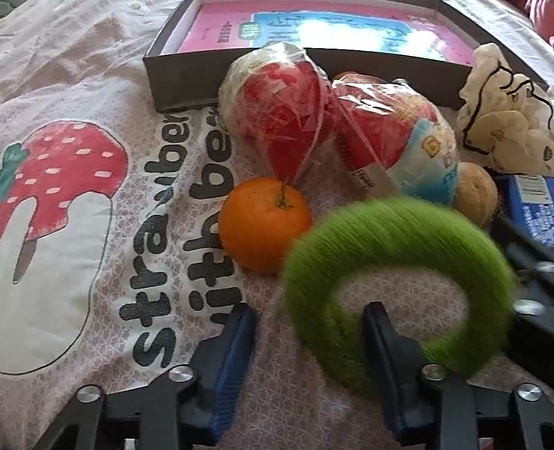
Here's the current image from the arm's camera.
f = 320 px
Depth-wise, the surface at x=506, y=170 or the surface at x=314, y=443: which comes first?
The surface at x=314, y=443
what is distance of the surface at x=524, y=113 to the camera
15.3 centimeters
The surface at x=364, y=191 vs the surface at x=340, y=77: is the first one farther from the camera? True or false?
False
